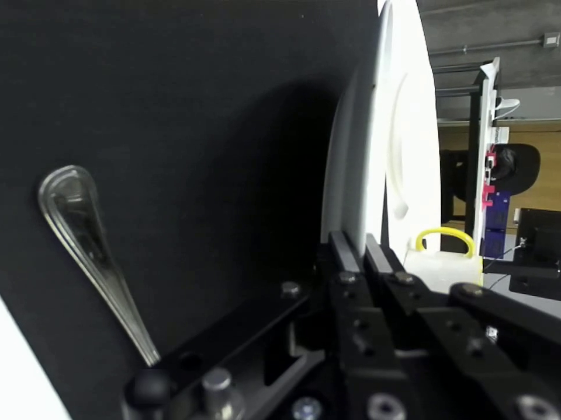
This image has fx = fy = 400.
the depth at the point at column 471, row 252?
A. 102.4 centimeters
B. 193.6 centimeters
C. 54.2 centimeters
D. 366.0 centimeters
C
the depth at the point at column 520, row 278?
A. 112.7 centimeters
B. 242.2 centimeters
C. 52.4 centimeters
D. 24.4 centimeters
B
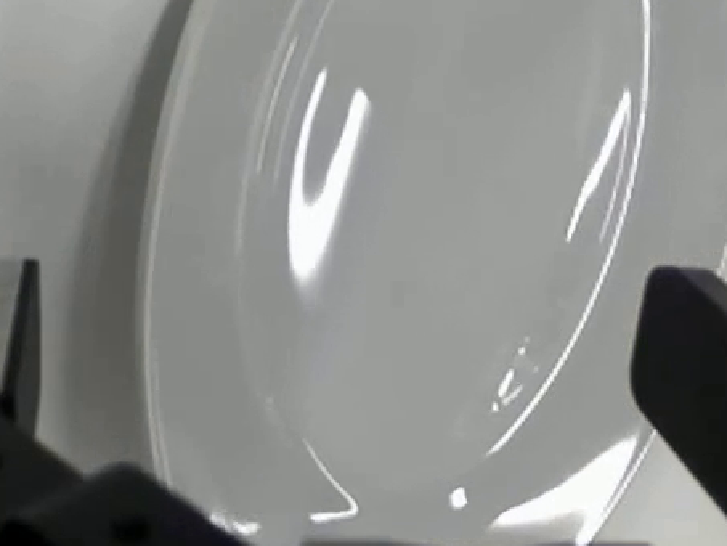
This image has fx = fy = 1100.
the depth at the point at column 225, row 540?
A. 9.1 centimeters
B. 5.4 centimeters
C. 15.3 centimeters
A
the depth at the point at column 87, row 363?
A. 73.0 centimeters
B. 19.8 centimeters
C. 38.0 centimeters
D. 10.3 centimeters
B
